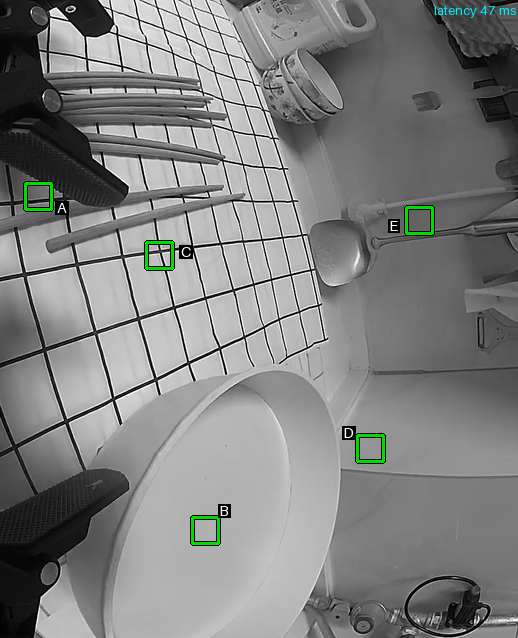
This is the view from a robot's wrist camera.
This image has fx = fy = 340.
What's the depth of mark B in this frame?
around 9.7 inches
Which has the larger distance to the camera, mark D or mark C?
mark D
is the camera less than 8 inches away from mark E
no
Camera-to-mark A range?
around 6.9 inches
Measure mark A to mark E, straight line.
around 19.9 inches
